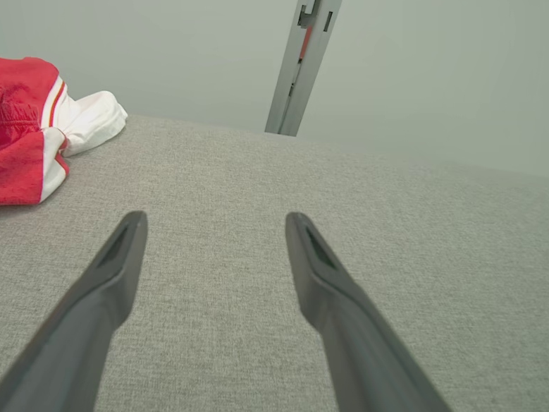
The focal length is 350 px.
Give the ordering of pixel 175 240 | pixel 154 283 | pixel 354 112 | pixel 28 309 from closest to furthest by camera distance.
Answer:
pixel 28 309 < pixel 154 283 < pixel 175 240 < pixel 354 112

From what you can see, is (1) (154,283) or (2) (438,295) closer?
(1) (154,283)

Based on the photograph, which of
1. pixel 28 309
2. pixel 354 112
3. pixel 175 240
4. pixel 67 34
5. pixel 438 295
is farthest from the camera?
pixel 354 112

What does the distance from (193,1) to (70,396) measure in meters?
0.682

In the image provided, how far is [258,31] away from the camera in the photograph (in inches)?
25.65

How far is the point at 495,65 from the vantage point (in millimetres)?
796

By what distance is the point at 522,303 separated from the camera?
295 mm

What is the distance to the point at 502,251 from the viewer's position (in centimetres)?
34.7

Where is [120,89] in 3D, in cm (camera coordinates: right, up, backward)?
(-30.7, 23.6, -65.0)

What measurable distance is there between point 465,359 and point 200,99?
2.046 ft

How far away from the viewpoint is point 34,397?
0.050 meters

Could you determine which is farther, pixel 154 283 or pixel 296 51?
pixel 296 51

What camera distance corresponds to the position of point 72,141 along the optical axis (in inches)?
11.06

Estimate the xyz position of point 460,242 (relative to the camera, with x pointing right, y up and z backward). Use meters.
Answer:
(0.162, -0.032, -0.340)

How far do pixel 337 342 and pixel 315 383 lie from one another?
13.8cm

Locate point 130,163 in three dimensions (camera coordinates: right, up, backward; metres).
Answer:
(-0.134, 0.040, -0.305)

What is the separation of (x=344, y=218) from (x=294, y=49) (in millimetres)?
486

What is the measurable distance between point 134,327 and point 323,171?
0.875 ft

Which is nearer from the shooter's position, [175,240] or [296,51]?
[175,240]

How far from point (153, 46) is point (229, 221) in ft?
1.665

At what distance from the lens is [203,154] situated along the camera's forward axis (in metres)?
0.354

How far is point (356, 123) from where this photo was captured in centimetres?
81.2

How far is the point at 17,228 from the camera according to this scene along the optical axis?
20.9 centimetres
